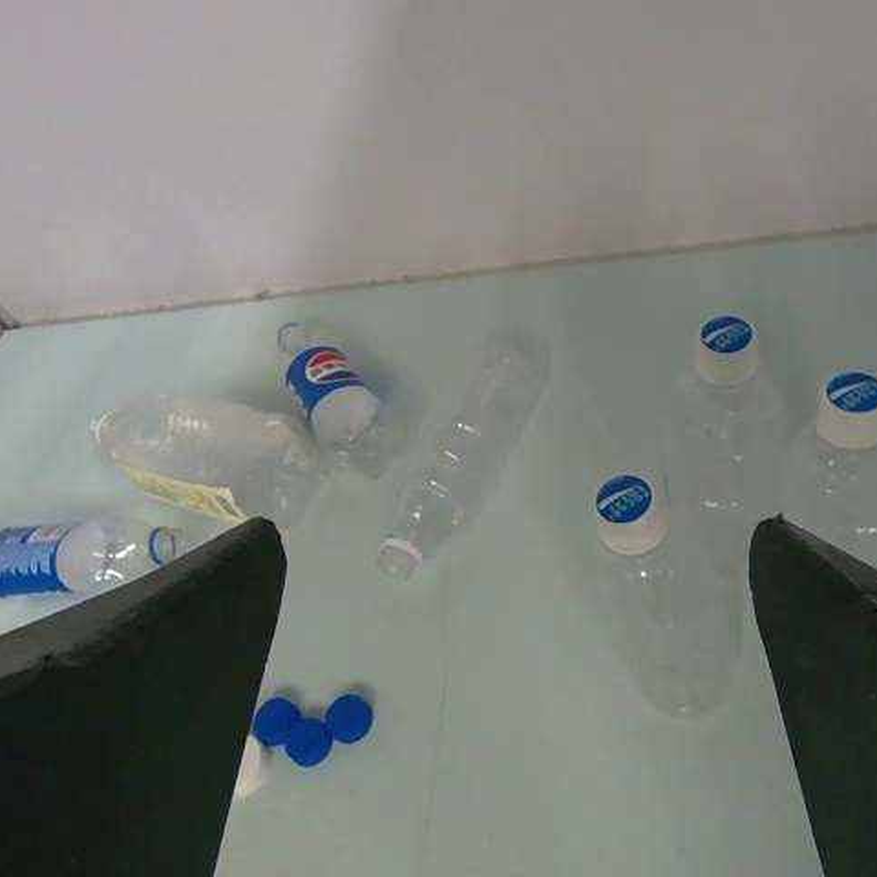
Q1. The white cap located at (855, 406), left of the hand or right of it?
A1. right

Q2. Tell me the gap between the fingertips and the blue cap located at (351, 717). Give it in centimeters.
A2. approx. 42.6 cm

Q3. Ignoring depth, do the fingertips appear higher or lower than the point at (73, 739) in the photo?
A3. higher

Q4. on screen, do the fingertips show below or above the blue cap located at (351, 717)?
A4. above

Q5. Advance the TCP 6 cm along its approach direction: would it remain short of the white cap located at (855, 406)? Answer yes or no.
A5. yes

